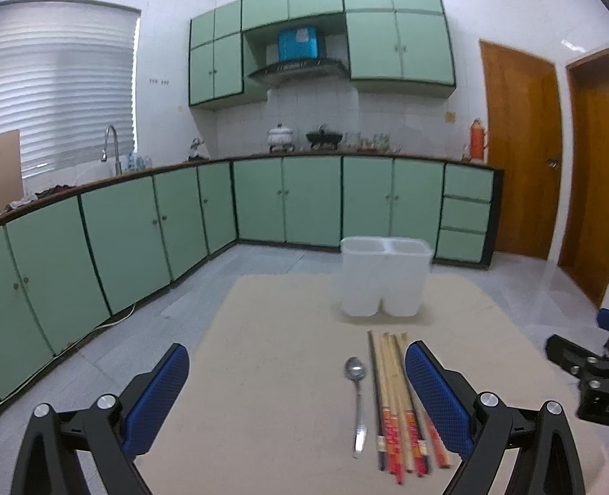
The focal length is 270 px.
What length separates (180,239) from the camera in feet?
5.404

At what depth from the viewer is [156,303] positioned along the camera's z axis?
142.9cm

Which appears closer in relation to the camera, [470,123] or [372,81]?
[372,81]

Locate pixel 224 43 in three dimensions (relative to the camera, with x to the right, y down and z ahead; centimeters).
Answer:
(-70.2, -188.0, 184.9)

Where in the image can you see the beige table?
[275, 407]

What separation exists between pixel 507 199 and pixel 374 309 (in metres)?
2.347

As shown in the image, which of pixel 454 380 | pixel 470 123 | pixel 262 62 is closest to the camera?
pixel 454 380

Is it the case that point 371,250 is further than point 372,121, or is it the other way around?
point 372,121

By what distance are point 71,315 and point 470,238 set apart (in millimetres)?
2514

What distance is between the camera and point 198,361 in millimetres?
341

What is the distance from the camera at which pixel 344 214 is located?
198.1 cm

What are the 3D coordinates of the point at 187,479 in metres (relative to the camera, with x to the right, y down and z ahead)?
(-0.114, 0.225, 0.169)

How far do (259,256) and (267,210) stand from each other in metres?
0.394

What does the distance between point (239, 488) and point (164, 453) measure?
94mm

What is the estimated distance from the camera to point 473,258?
1.722 metres

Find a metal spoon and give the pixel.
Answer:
(356, 402)

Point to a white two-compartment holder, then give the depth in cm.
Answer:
(385, 275), 42.3 cm

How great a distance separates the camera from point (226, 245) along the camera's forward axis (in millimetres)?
2257

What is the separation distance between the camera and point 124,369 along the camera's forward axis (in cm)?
89.4

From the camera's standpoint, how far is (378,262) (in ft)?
1.343
